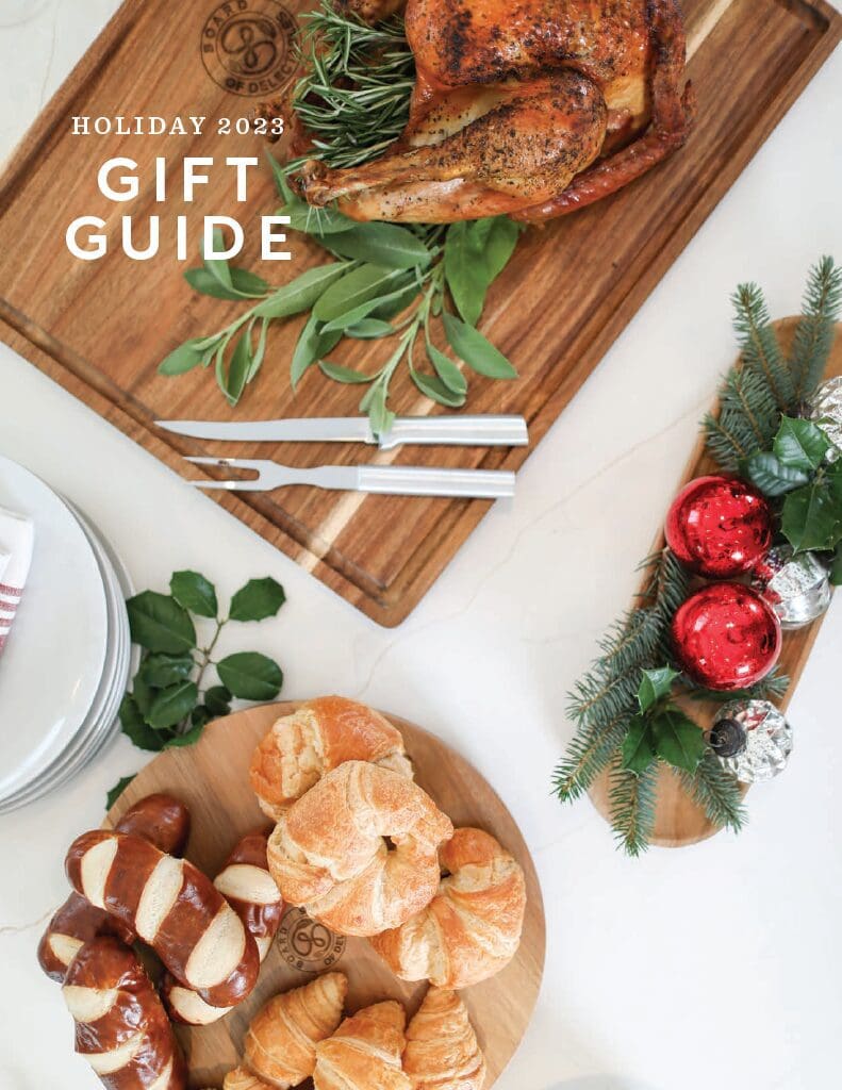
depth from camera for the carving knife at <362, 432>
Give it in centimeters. Roughly 118.1cm.
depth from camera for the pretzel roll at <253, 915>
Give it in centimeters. Roughly 111.8cm.
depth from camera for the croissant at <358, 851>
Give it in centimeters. Roughly 107.2cm.
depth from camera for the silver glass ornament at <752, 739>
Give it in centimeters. Roughly 109.4cm.
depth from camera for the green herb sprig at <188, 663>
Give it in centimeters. Roughly 120.7cm.
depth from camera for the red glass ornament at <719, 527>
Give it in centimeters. Roughly 105.8cm.
